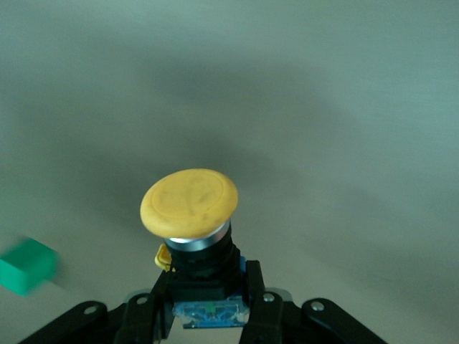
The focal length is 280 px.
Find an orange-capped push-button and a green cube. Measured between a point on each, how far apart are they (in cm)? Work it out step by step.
Orange-capped push-button: pixel (191, 201), depth ≈ 11.4 cm
Green cube: pixel (29, 264), depth ≈ 39.7 cm
Difference in the image plane ≈ 30.0 cm
Depth difference = 39.7 - 11.4 = 28.3 cm
Distance = √(difference in the image plane² + depth difference²) = √(30.0² + 28.3²) = 41.2 cm
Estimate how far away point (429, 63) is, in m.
0.208
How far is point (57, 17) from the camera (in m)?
0.295
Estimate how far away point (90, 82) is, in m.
0.308
